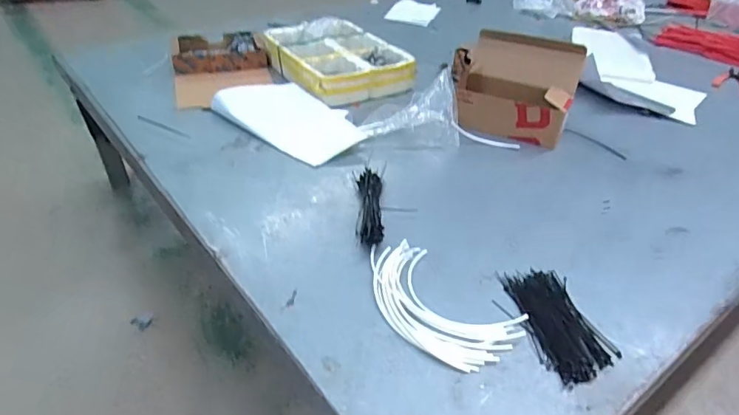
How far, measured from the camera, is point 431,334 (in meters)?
0.585

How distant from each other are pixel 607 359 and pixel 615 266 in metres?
0.177

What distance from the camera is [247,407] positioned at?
95.2cm

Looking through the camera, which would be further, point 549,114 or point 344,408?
point 549,114

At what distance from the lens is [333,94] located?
3.392ft

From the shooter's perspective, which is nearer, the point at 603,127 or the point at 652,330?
the point at 652,330

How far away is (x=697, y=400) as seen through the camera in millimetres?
970

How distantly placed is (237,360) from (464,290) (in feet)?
1.926

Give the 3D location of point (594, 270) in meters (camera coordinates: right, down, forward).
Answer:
(0.314, 0.088, 0.685)

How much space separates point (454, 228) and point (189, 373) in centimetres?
63.2

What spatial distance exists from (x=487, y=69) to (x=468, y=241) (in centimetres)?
43.2

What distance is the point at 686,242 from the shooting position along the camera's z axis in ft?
2.443

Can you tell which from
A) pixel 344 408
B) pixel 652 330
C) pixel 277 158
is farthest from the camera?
pixel 277 158

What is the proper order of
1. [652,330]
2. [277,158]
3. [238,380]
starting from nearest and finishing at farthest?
[652,330] < [277,158] < [238,380]

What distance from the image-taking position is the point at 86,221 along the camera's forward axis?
53.82 inches

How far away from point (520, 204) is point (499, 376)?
34.9 cm

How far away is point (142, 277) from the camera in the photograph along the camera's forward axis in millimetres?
1268

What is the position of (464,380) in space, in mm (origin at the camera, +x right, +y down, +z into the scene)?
(105, 191, 543)

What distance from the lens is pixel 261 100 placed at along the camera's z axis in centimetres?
101.1

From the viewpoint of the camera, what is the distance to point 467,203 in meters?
0.824

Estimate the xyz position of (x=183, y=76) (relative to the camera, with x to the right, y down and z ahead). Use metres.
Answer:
(-0.421, -0.297, 1.115)

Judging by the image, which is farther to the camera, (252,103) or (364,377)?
(252,103)

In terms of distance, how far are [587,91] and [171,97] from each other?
0.919 m
